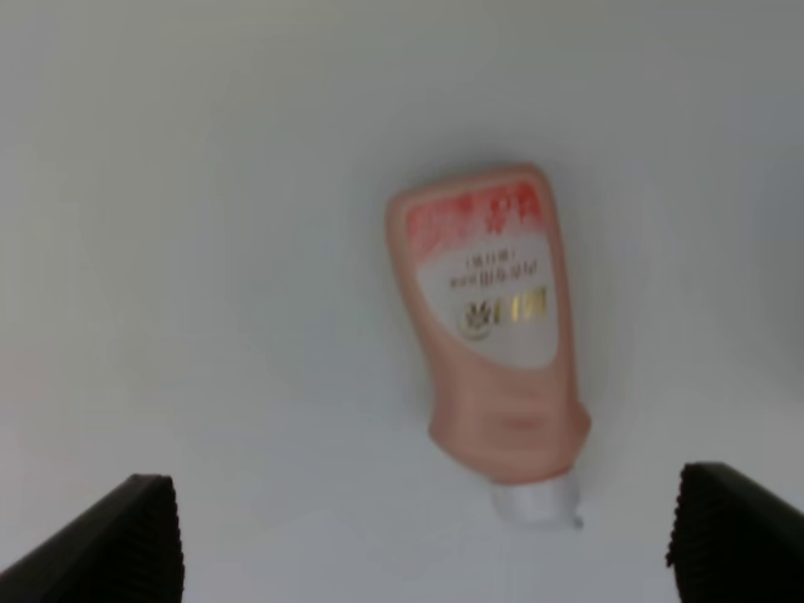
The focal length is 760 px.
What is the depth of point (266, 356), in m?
0.261
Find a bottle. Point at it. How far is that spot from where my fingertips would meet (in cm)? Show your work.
Where the fingertips would meet: at (429, 493), depth ≈ 12.4 cm
Bottle: at (475, 248), depth ≈ 22.8 cm
Ahead = object depth - fingertip depth = 22.8 - 12.4 = 10.4 cm
Right of the fingertips ≈ 1.7 cm
Down from the fingertips ≈ -4.8 cm
Distance = √(ahead² + right² + down²) = √(10.4² + 1.7² + (-4.8)²) = 11.6 cm
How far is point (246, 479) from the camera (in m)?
0.264
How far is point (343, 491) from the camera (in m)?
0.264
